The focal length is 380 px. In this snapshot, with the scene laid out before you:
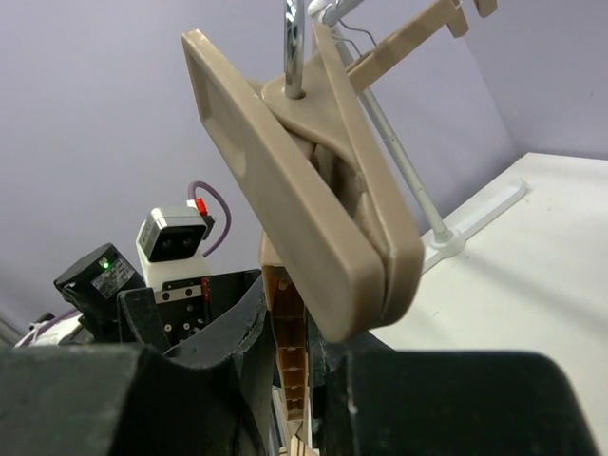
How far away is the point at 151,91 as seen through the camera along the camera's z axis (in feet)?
2.105

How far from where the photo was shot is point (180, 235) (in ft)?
0.981

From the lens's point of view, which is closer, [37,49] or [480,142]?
[37,49]

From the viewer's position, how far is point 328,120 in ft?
0.262

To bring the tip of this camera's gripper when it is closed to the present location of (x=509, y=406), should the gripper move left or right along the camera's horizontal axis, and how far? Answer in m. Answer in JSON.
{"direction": "right", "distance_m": 0.022}

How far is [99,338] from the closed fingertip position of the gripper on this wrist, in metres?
0.292

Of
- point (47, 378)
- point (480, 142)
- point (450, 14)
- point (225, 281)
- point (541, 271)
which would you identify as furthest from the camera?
point (480, 142)

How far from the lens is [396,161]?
0.627 metres

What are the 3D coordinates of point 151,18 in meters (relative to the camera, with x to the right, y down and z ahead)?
(-0.254, -0.349, 0.612)

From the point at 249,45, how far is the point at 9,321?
2.199ft

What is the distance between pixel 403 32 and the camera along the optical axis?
1.455 feet

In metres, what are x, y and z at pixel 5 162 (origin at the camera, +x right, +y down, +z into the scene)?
(-0.503, -0.113, 0.621)

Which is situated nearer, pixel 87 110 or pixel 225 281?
pixel 225 281

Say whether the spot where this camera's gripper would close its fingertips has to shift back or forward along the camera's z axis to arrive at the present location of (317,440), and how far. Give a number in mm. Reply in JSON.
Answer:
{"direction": "back", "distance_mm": 77}

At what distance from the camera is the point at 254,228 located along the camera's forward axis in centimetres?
75.1

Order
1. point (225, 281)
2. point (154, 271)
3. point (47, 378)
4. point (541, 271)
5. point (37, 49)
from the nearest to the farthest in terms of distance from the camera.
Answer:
1. point (47, 378)
2. point (154, 271)
3. point (225, 281)
4. point (541, 271)
5. point (37, 49)

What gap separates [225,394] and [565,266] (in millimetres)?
605

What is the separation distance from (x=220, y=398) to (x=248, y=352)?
21 millimetres

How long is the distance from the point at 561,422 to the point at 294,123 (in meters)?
0.065

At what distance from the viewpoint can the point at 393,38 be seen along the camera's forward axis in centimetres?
44.7

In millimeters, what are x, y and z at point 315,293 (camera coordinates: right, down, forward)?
(2, 11, 69)

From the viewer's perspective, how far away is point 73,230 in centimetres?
67.3

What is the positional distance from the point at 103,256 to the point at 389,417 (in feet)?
1.149

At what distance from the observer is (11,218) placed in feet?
2.118

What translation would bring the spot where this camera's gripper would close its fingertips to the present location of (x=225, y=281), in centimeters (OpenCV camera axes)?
(-6.5, 2.6, 18.1)

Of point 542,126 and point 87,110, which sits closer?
point 87,110

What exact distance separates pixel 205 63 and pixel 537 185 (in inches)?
30.10
